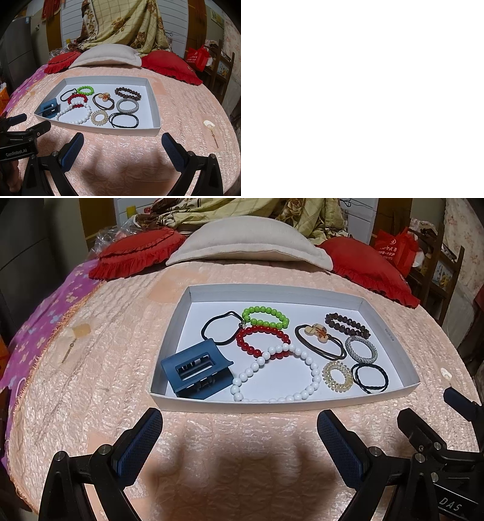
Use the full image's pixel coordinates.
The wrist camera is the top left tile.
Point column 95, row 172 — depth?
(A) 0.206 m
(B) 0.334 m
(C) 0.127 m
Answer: C
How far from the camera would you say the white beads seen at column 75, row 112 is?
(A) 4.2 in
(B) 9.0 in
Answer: B
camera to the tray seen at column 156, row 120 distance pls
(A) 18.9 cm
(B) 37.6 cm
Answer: A
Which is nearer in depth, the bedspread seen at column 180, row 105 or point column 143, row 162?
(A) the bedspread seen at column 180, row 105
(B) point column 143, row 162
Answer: B
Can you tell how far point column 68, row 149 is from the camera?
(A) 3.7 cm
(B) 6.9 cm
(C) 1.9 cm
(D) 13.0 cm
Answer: B
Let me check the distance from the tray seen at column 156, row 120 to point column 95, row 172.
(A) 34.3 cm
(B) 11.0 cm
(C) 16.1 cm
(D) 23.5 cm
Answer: C
